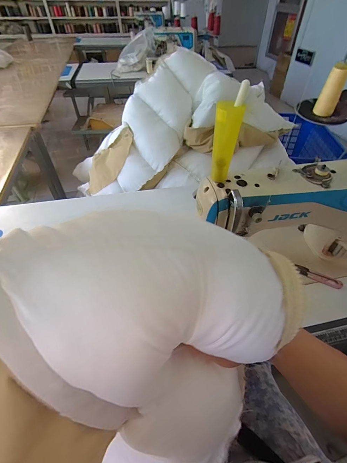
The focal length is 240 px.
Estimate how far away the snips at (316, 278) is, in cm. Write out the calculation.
Endpoints: (296, 268), (342, 286)
Real size ≈ 11.0 cm
Size in pixels = √((342 - 296)² + (286 - 268)²) = 49 px
Distance = focal length × real size / size in pixels = 240 × 11.0 / 49 = 53.9 cm
